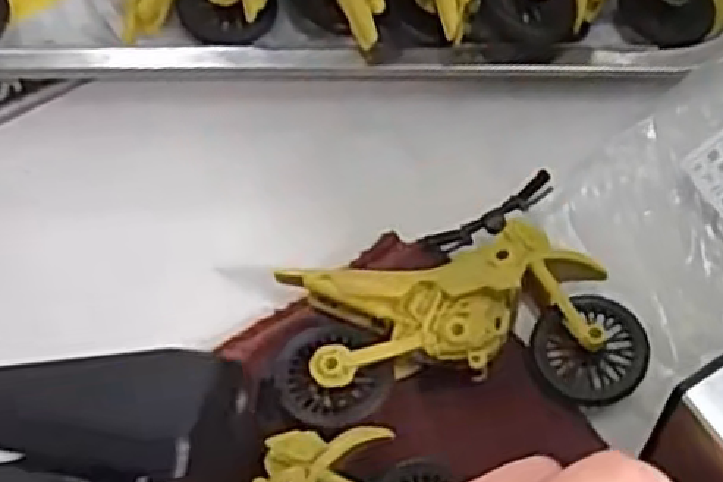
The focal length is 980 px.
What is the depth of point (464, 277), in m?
0.311
